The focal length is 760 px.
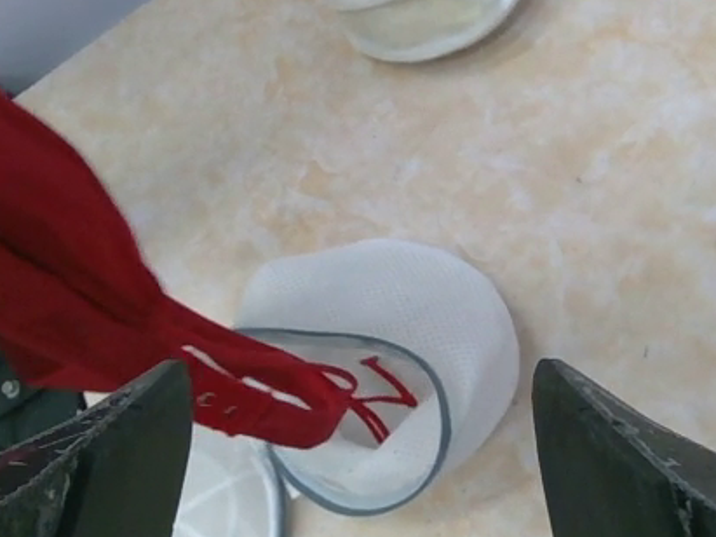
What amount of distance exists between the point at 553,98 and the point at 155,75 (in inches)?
15.05

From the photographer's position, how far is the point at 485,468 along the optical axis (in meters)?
0.455

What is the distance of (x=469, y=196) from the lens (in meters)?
0.538

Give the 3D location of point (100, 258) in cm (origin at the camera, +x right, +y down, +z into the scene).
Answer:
(-6.2, -0.2, 18.4)

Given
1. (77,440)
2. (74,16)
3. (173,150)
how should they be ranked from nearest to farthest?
(77,440) → (173,150) → (74,16)

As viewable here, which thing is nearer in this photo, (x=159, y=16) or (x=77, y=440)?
(x=77, y=440)

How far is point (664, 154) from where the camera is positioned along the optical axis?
494 mm

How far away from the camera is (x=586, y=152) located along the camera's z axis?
51.7 centimetres

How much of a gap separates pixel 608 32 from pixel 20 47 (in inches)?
24.24

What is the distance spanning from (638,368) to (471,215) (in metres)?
0.157

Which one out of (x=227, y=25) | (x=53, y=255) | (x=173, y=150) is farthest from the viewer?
(x=227, y=25)

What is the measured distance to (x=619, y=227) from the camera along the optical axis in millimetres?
486

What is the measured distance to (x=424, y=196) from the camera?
55.3 cm

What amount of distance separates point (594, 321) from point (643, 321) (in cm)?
2.9

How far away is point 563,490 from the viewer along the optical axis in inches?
4.88

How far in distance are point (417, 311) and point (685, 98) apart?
0.246 metres

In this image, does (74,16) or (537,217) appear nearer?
(537,217)

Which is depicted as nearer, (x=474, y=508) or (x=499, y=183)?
(x=474, y=508)

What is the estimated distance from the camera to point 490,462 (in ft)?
1.493

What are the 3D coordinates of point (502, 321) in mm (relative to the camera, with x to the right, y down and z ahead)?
(86, 31, 446)

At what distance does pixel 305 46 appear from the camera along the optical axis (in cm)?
66.3

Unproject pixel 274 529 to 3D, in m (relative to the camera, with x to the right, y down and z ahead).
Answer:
(-0.053, 0.165, 0.478)
